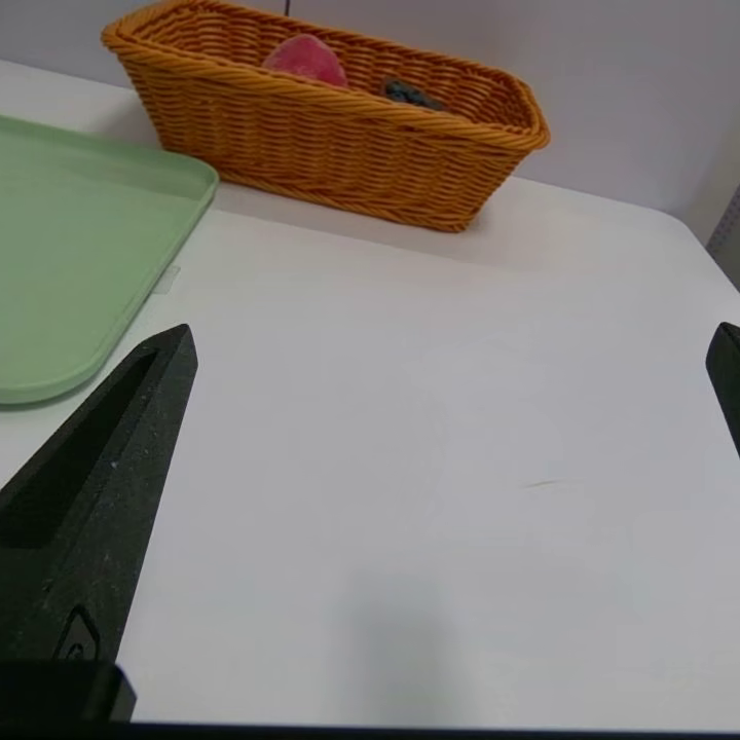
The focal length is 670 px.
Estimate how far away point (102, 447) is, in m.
0.090
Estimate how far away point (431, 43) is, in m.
0.565
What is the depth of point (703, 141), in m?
0.606
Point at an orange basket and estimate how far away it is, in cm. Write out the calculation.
Pixel: (297, 137)
Opposite edges: (126, 68), (518, 162)
Apparent size = sqrt((518 - 126)**2 + (162 - 68)**2) = 403 px
Physical size ~ 25.3 cm
Depth = focal length * physical size / apparent size = 670 * 25.3 / 403 = 42.1 cm
